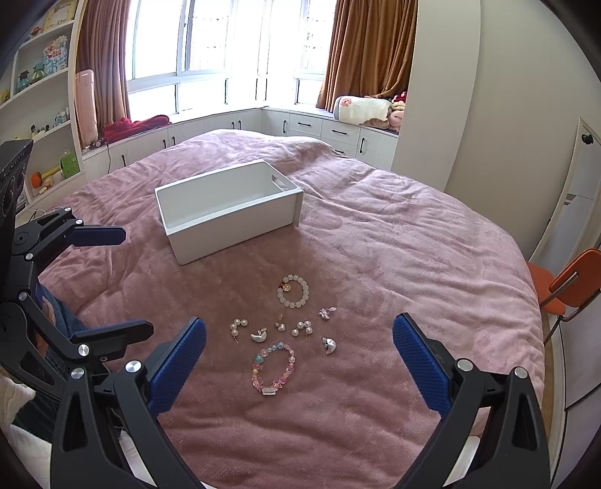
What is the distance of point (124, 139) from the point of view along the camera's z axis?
1.101 meters

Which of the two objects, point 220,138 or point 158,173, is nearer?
point 158,173

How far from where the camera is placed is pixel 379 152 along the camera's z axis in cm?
161.7

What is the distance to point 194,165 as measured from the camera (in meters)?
0.823

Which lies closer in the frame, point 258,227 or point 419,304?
point 419,304

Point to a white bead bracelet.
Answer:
(294, 290)

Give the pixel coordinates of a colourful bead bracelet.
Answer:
(273,367)

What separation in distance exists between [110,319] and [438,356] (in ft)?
1.542

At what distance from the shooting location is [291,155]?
80.8 cm

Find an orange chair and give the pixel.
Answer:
[567, 286]

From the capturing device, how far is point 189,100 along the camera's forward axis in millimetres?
1873

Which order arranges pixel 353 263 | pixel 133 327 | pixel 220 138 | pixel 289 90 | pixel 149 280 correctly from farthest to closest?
pixel 289 90 → pixel 220 138 → pixel 353 263 → pixel 149 280 → pixel 133 327

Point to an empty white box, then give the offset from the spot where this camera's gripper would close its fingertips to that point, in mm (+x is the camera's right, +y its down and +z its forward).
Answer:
[233,235], offset (-138, -66, 328)

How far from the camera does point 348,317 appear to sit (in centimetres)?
37.9

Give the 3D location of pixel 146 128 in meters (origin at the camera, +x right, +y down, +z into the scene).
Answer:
(-1.119, -0.880, 1.225)

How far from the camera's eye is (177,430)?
215 mm

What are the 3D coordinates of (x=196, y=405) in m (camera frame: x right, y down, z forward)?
(-0.148, 0.221, 0.249)

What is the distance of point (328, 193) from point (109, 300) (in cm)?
64.4

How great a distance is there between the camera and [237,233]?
458 mm

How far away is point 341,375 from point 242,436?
0.556 ft

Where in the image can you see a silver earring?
(329, 345)

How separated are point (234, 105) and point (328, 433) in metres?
2.726
